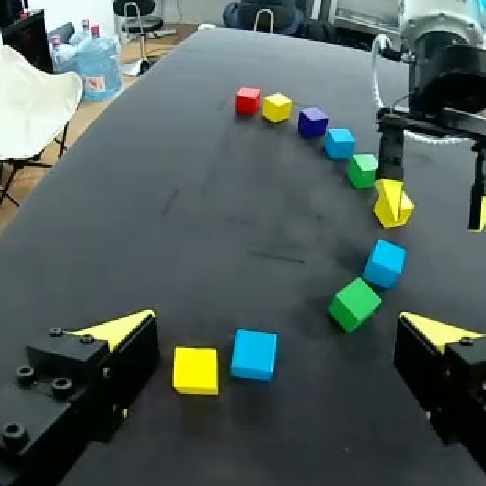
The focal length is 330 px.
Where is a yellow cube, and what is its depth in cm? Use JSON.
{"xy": [195, 366], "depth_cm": 20.7}
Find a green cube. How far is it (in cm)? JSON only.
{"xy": [356, 300], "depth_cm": 26.0}
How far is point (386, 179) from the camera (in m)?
0.280
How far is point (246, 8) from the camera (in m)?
1.797
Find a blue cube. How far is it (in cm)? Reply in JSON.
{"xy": [254, 350], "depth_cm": 22.1}
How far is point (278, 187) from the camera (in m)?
0.388
